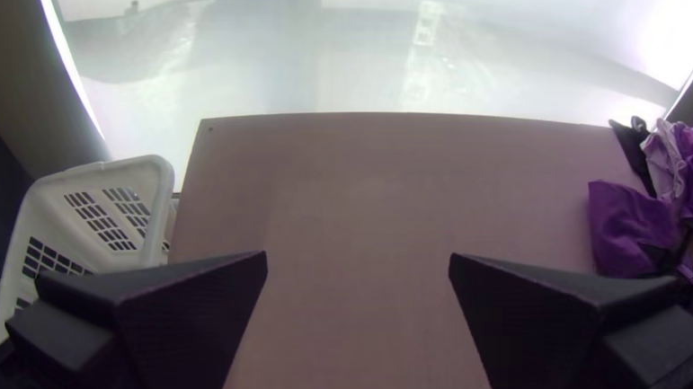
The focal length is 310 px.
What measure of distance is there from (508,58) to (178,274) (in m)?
0.674

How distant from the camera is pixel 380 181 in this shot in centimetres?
41.6

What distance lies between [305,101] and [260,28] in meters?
0.181

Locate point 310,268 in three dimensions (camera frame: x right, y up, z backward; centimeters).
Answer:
(-4.1, -8.3, -34.2)

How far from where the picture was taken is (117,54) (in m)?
0.439

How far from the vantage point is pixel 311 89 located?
577mm

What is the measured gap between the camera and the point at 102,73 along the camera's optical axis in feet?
1.520

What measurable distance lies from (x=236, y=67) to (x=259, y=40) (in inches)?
2.76

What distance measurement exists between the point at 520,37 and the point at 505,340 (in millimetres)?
633

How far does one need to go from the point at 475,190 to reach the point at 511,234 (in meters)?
0.083

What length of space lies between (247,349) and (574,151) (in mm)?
640

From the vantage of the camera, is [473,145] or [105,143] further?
[105,143]

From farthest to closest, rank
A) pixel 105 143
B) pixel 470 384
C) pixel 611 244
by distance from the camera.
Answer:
pixel 105 143 > pixel 611 244 > pixel 470 384

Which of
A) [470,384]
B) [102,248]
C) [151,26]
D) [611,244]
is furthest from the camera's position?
[102,248]

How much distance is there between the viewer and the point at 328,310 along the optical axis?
31.6 centimetres

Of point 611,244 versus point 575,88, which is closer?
point 611,244

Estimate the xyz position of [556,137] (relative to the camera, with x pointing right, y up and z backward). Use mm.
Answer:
(417, 111, -506)

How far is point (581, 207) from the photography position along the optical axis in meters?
0.414

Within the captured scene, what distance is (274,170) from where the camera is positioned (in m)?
0.415

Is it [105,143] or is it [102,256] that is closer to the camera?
[102,256]

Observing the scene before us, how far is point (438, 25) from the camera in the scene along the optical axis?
1.578 feet

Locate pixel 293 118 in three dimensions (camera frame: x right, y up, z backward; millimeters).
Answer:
(-84, 120, -473)

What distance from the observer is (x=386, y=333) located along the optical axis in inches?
12.01
